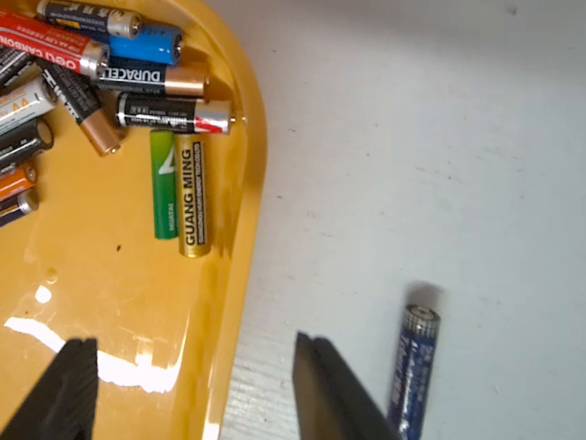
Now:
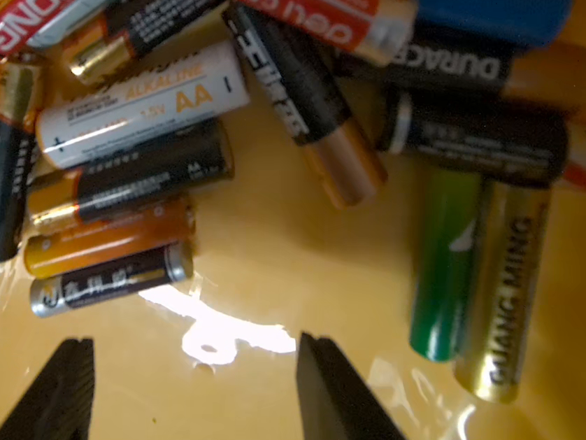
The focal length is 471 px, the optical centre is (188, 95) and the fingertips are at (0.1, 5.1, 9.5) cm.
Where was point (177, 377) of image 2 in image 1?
[31, 274]
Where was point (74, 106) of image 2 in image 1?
out of view
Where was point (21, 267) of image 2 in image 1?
out of view
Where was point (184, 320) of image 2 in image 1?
[32, 238]
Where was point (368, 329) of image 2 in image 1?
[130, 227]
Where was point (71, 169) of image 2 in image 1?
out of view
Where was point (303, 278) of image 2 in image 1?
[92, 202]
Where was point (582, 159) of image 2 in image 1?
[200, 115]
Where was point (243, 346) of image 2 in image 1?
[66, 248]
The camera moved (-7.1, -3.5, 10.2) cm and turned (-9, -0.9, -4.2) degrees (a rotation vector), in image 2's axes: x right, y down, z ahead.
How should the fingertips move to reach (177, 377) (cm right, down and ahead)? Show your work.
In image 1: (31, 274)
Lens distortion: small
With the camera's turn undone = (31, 274) rotated by (9, 0.9, 4.2) degrees = (36, 182)
Parallax in y = 182 - 377 = -195 px
Pixels from centre = 182 - 95 = 87 px
Depth = (focal length × move down - pixels from centre × move ahead) / parallax = (471 × (-3.5) - 87 × 10.2) / (-195) = (-1648.5 - 887.4) / (-195) = -2535.9 / (-195) = 13.0 cm
Right of the camera ≈ -0.3 cm
Down from the camera ≈ 7.3 cm
From the fingertips = (right, down, depth) - fingertips = (-0.3, 7.3, 13.0) - (0.1, 5.1, 9.5) = (-0.4, 2.2, 3.5) cm
Would closing now pinch that exact spot? no
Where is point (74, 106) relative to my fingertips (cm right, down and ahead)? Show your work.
In image 1: out of view, so can't triangulate
Depth by eye ≈ 11.1 cm
Right of the camera = (x - centre x) × depth / focal length = (74 - 188) × 11.1 / 471 = -2.7 cm
Down from the camera = (y - centre y) × depth / focal length = (106 - 95) × 11.1 / 471 = 0.3 cm
From the fingertips = (right, down, depth) - fingertips = (-2.7, 0.3, 11.1) - (0.1, 5.1, 9.5) = (-2.8, -4.8, 1.6) cm
Would closing now pinch that exact spot? no
